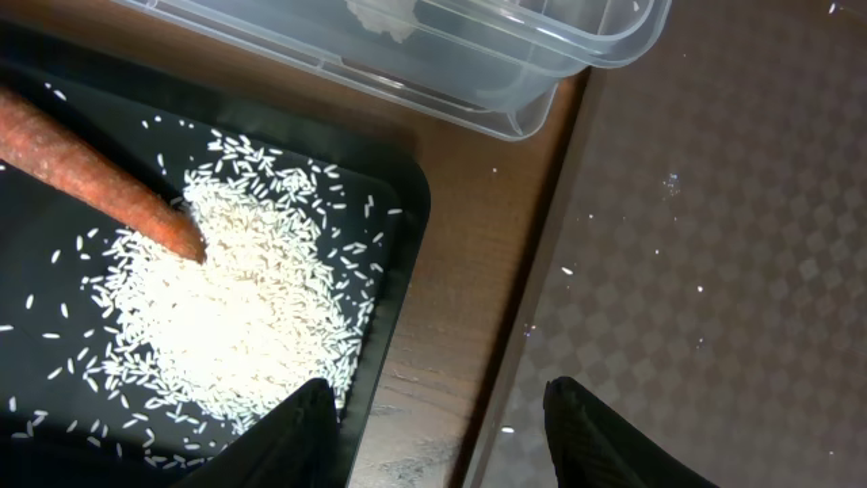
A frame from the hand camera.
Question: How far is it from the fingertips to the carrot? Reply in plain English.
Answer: The gap from the gripper tips to the carrot is around 20.3 cm.

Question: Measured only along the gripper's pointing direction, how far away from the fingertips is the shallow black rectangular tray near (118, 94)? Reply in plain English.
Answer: The approach depth from the fingertips to the shallow black rectangular tray is about 14.9 cm.

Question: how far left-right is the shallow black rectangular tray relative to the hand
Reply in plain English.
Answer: The side-to-side move that centers the gripper on the shallow black rectangular tray is 15.3 cm to the left.

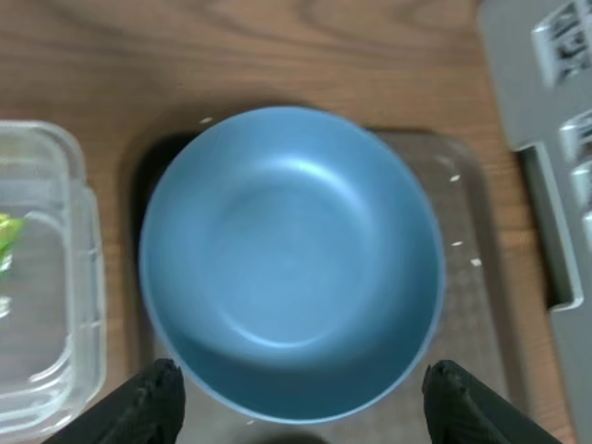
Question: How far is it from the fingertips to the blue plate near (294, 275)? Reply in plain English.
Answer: The gap from the gripper tips to the blue plate is around 23.5 cm.

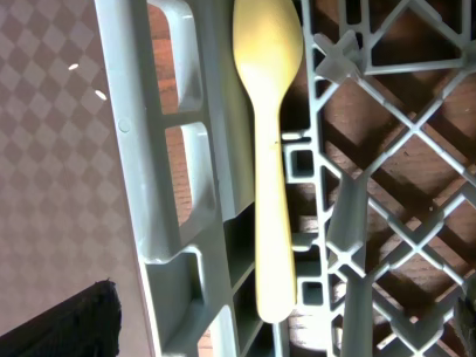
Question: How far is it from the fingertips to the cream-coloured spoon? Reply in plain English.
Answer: The gap from the gripper tips to the cream-coloured spoon is around 10.4 cm.

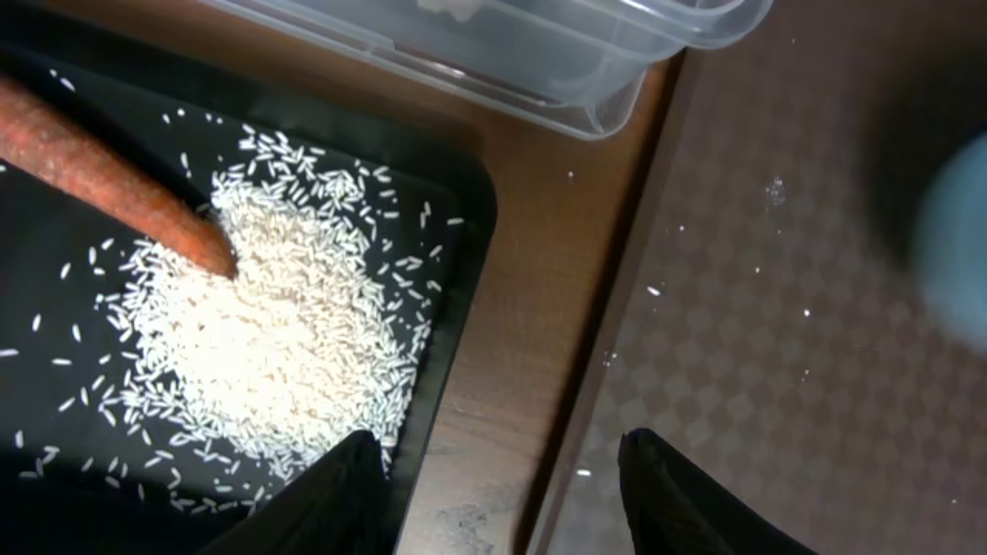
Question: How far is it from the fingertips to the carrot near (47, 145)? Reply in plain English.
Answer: The gap from the gripper tips to the carrot is around 20.3 cm.

